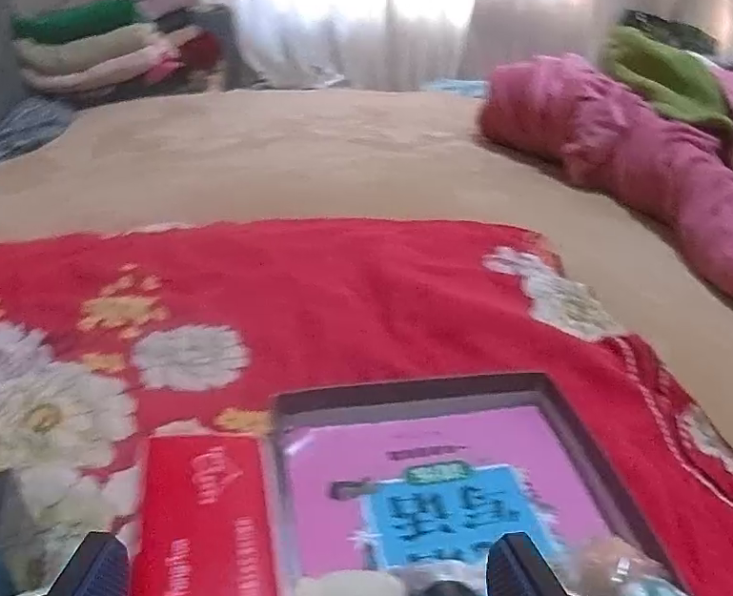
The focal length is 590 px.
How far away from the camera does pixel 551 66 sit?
111.0cm

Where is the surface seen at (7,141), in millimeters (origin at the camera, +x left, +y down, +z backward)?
(914, -443, -1295)

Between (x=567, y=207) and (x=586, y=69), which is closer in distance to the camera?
(x=567, y=207)

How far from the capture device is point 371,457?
0.41 meters

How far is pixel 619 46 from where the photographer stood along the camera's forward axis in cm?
107.6

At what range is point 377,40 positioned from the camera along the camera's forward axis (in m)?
2.67

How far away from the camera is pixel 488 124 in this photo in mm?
1245

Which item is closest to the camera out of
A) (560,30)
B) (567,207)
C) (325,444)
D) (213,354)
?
(325,444)

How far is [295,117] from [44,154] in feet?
2.02

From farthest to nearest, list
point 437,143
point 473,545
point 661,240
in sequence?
point 437,143
point 661,240
point 473,545

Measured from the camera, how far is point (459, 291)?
60.3 cm

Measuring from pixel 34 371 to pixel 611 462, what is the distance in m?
0.50

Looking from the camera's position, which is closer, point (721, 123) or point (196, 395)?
point (196, 395)

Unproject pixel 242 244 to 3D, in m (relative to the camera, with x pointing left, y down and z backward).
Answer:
(0.148, -0.066, -0.701)

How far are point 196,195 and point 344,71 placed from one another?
2.02m

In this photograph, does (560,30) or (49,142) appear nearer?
(49,142)

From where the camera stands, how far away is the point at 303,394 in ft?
1.40

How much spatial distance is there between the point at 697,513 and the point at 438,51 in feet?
9.12

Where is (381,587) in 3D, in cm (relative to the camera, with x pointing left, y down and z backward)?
(-1.0, 14.4, -27.0)

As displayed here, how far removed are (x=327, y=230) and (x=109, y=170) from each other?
22.05 inches

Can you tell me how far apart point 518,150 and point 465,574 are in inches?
43.37

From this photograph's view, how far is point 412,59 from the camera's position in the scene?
275.5cm

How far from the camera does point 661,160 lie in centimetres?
86.0
